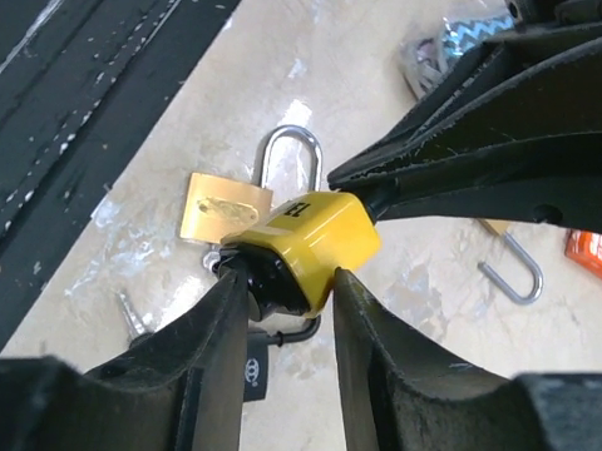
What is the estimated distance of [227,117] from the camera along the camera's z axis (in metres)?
0.40

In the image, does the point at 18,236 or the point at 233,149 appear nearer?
the point at 18,236

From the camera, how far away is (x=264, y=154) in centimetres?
40.4

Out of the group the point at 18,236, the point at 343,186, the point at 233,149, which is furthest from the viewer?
the point at 233,149

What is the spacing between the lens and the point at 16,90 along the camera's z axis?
332 millimetres

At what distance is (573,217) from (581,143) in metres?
0.02

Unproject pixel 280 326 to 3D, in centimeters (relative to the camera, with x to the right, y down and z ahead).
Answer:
(-1.7, 8.1, 40.0)

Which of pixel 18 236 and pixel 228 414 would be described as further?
pixel 18 236

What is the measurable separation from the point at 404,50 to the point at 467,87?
32.3 centimetres

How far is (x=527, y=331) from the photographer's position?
50.5 cm

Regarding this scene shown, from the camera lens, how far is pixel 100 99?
358mm

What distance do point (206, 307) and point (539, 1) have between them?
0.15m

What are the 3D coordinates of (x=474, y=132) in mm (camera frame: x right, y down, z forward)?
(51, -27, 145)

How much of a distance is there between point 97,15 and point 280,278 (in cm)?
30.9

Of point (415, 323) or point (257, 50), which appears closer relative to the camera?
point (257, 50)

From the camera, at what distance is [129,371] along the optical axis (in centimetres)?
7.3

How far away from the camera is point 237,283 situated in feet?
0.42

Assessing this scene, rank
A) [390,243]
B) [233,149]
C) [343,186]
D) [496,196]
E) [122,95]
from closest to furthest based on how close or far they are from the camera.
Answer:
[496,196]
[343,186]
[122,95]
[233,149]
[390,243]

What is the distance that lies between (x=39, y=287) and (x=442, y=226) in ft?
1.13

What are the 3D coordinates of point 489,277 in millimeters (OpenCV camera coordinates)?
(186, 51, 489)

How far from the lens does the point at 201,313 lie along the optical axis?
0.10m

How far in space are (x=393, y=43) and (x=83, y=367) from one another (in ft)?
1.25

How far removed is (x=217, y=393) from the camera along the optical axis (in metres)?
0.09
